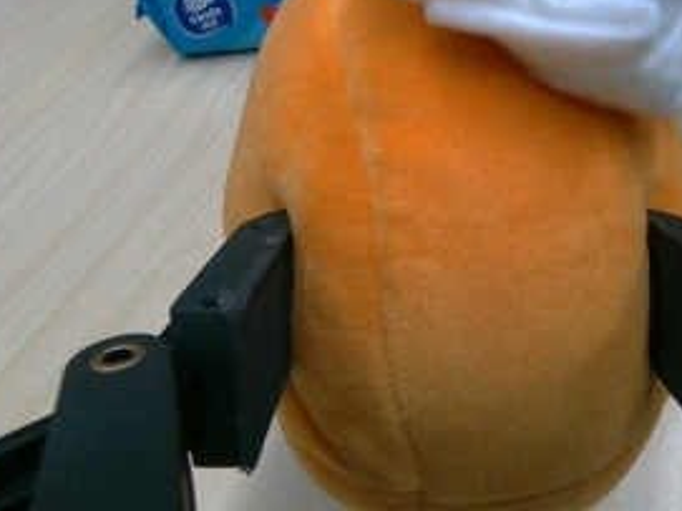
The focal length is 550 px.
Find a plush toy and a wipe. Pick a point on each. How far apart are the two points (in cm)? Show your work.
Plush toy: pixel (466, 185), depth ~ 7.3 cm
Wipe: pixel (605, 26), depth ~ 7.1 cm
Gap across the image ~ 2.7 cm
Depth gap = 7.3 - 7.1 = 0.2 cm
Total distance = sqrt(gap across the image**2 + depth gap**2) = sqrt(2.7**2 + 0.2**2) = 2.7 cm
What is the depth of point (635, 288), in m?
0.081
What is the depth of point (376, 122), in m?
0.074
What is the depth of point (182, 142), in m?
0.273
